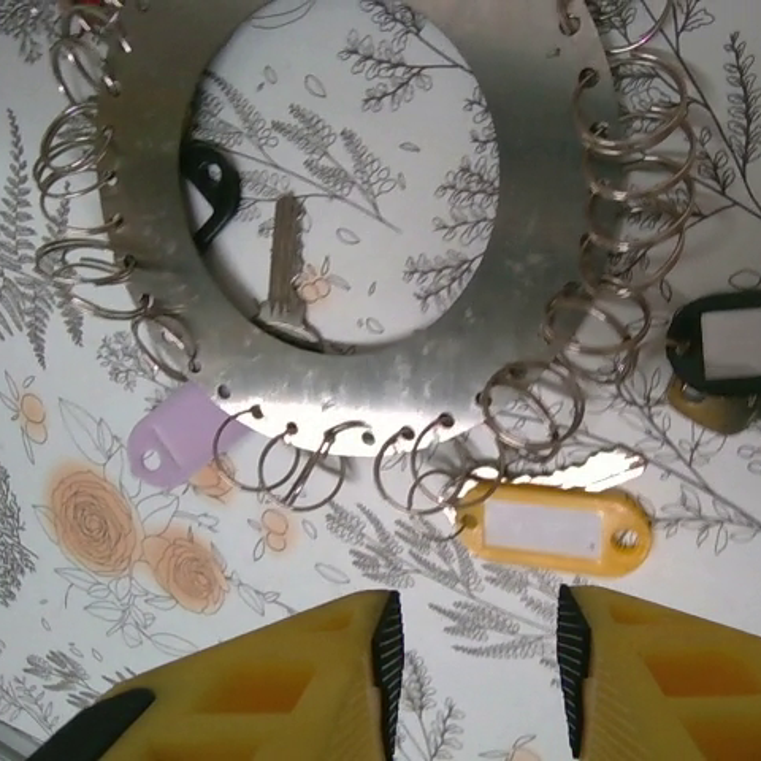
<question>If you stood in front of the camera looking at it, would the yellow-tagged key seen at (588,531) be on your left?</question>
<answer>Yes</answer>
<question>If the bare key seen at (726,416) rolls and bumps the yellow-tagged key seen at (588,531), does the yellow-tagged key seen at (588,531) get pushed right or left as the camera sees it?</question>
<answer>Left</answer>
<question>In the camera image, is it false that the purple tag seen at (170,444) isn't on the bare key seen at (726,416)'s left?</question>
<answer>Yes</answer>
